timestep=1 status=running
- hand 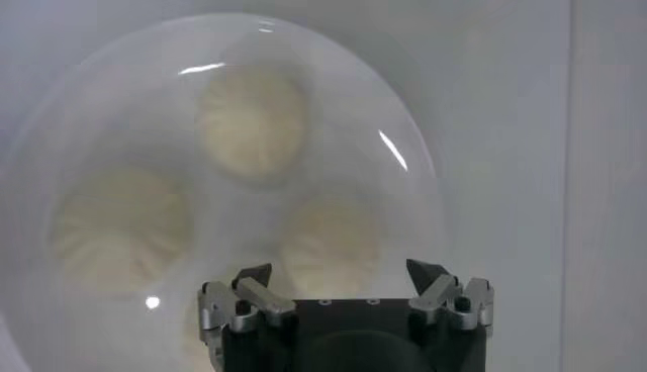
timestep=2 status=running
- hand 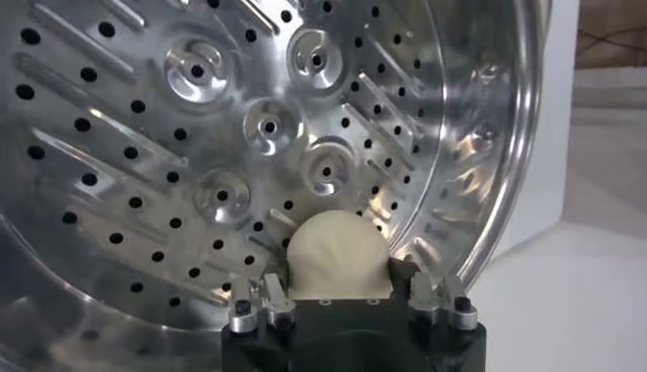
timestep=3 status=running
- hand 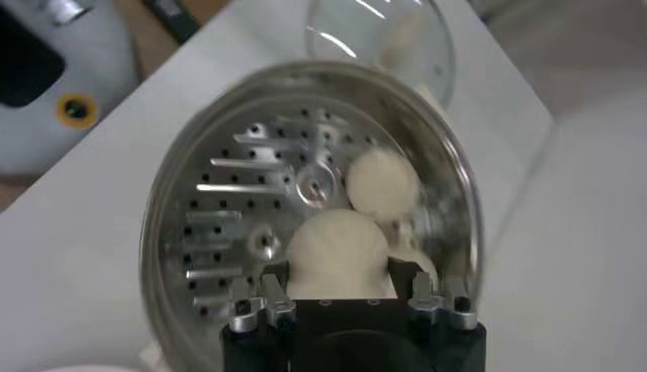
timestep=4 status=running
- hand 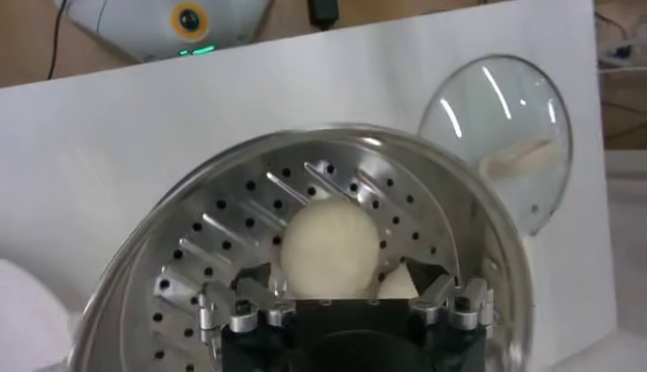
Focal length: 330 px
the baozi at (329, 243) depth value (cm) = 23.7
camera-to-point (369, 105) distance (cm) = 43.0
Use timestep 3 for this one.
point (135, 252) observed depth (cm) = 40.0
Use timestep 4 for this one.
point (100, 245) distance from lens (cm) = 35.1
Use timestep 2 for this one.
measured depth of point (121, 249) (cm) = 19.0
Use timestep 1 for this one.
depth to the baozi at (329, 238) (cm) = 27.9
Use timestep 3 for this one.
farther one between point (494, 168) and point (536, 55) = point (536, 55)
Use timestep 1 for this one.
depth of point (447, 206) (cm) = 32.0
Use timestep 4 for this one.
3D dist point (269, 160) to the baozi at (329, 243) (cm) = 7.6
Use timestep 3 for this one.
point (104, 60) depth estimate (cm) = 85.2
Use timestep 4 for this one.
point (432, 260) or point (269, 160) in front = point (269, 160)
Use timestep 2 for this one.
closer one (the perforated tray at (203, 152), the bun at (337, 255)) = perforated tray
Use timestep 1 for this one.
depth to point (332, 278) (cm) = 27.9
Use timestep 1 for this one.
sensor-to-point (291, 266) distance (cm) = 26.9
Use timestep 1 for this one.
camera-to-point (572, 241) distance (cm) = 36.7
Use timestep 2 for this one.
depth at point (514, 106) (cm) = 20.8
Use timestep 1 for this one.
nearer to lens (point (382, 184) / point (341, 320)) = point (341, 320)
